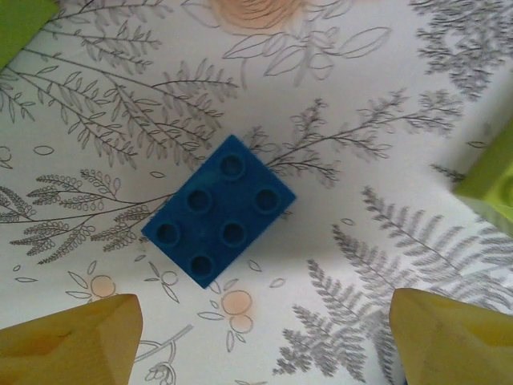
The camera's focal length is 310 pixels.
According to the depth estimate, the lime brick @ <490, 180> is 0.111 m from the camera.
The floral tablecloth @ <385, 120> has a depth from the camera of 0.123 m.
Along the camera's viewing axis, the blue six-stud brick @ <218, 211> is 0.105 m out.
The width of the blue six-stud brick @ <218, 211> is 0.030 m.
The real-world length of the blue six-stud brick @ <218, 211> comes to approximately 0.046 m.
